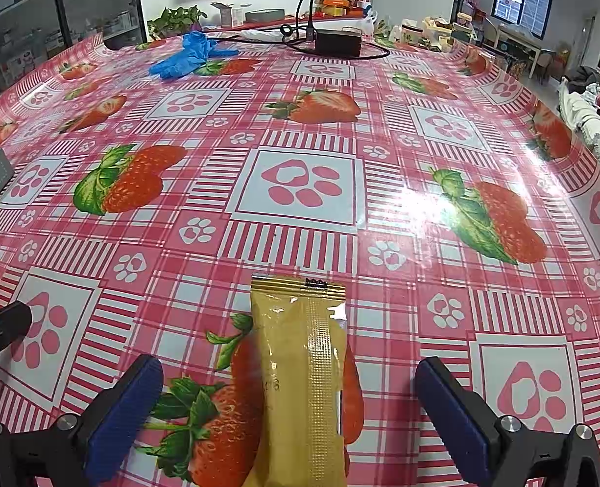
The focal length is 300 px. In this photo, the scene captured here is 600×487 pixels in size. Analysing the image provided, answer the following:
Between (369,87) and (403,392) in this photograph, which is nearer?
(403,392)

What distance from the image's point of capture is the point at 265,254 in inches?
5.62

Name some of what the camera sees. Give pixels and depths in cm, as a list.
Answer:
- gold snack packet (304, 402): 8.6 cm

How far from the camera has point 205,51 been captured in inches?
14.42

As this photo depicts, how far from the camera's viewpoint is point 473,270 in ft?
0.463

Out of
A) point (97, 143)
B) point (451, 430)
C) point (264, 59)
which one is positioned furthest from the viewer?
point (264, 59)

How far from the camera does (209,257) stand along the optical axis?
5.51 inches

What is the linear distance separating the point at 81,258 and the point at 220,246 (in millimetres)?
85

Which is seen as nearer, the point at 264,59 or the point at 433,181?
the point at 433,181

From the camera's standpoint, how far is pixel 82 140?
0.746 feet

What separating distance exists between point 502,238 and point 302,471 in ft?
0.549

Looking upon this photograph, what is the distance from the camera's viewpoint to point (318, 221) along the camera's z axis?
0.517ft

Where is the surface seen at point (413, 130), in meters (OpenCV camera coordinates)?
(0.096, -0.097, 0.233)

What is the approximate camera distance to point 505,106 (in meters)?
0.280

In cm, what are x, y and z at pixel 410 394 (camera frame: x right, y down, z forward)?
(4.4, 5.8, 10.2)

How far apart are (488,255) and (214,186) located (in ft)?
0.541

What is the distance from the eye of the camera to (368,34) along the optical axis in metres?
2.798

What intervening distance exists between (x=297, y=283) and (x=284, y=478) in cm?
7.6
